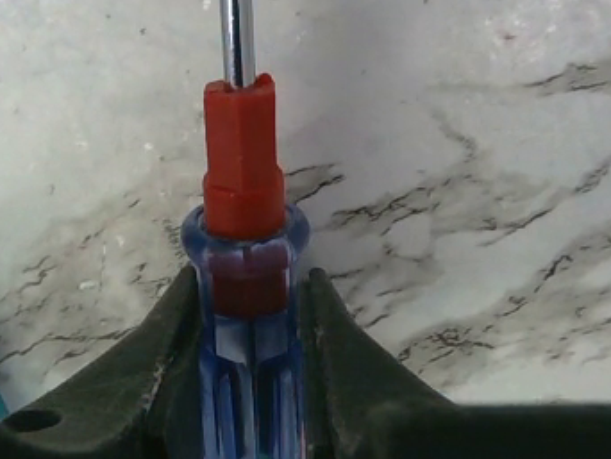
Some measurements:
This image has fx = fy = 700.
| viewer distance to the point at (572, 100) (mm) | 131 |
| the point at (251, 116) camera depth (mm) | 107 |
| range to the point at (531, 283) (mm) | 150 |
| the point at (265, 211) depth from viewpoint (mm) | 113 |
